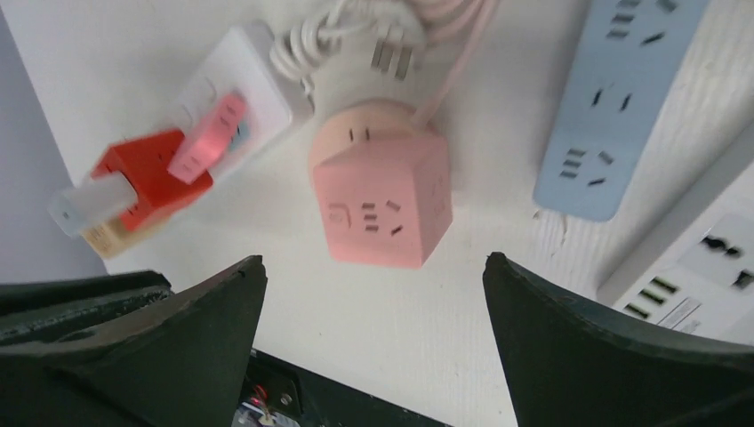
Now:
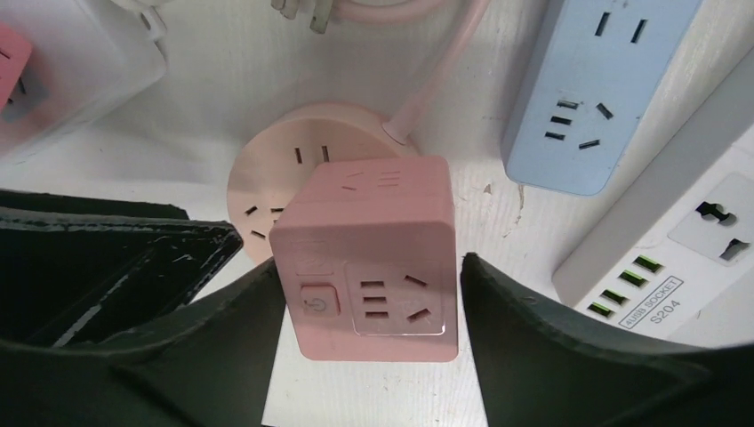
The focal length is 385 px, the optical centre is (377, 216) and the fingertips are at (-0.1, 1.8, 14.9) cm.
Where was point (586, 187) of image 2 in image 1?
[597, 213]
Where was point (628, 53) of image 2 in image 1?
[618, 117]
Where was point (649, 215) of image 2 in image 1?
[663, 243]
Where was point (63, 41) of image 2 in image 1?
[261, 101]
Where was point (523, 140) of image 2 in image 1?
[544, 177]
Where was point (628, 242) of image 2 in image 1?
[645, 264]
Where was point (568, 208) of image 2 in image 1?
[602, 235]
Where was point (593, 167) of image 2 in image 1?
[601, 198]
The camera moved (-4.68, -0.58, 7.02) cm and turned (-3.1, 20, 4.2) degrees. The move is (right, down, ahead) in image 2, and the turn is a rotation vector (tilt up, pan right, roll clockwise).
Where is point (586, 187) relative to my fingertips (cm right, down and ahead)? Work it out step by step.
Same point in image 1: (597, 213)
Lens distortion: small
Without the rotation = (597, 213) rotated by (3.1, -20, -4.2) degrees = (442, 184)
Shift in x = 442 - 586 = -144 px
Pixels from centre = 442 - 377 = 65 px
Depth = (focal length × move right - pixels from centre × move ahead) / shift = (385 × (-4.68) - 65 × 7.02) / (-144) = (-1801.8 - 456.3) / (-144) = -2258.1 / (-144) = 15.7 cm
Right of the camera = (x - centre x) × depth / focal length = (586 - 377) × 15.7 / 385 = 8.5 cm
Down from the camera = (y - centre y) × depth / focal length = (187 - 216) × 15.7 / 385 = -1.2 cm
From the fingertips = (right, down, depth) - fingertips = (8.5, -1.2, 15.7) - (-0.1, 1.8, 14.9) = (8.6, -3.0, 0.8) cm
Would closing now pinch that exact spot? no
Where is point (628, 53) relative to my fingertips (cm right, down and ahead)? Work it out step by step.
Same point in image 1: (618, 117)
Lens distortion: small
Without the rotation = (618, 117) rotated by (3.1, -20, -4.2) degrees = (454, 98)
Shift in x = 454 - 628 = -174 px
Pixels from centre = 454 - 377 = 77 px
Depth = (focal length × move right - pixels from centre × move ahead) / shift = (385 × (-4.68) - 77 × 7.02) / (-174) = (-1801.8 - 540.54) / (-174) = -2342.34 / (-174) = 13.5 cm
Right of the camera = (x - centre x) × depth / focal length = (628 - 377) × 13.5 / 385 = 8.8 cm
Down from the camera = (y - centre y) × depth / focal length = (53 - 216) × 13.5 / 385 = -5.7 cm
From the fingertips = (right, down, depth) - fingertips = (8.8, -5.7, 13.5) - (-0.1, 1.8, 14.9) = (8.9, -7.5, -1.4) cm
Would closing now pinch that exact spot? no
